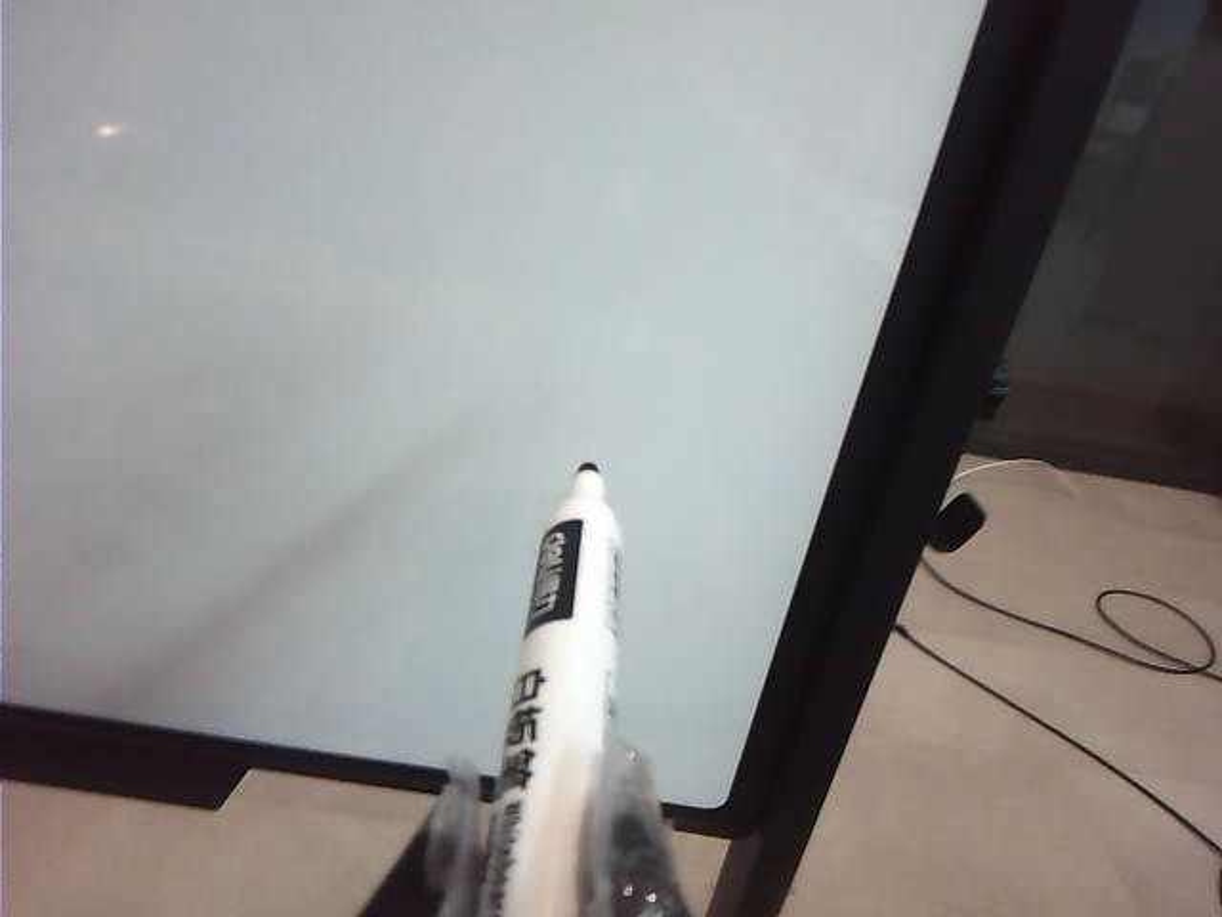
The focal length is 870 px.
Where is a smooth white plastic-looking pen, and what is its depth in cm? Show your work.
Pixel: (562, 705)
Edges: (513, 685), (613, 702)
Apparent size = sqrt((613 - 513)^2 + (702 - 685)^2) = 101 px
Physical size: about 1.4 cm
Depth = focal length * physical size / apparent size = 870 * 1.4 / 101 = 12.1 cm
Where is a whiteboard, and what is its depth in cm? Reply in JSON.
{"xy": [363, 266], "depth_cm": 28.1}
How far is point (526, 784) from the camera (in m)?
0.101
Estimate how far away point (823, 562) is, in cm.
32.7
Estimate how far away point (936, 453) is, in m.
0.295
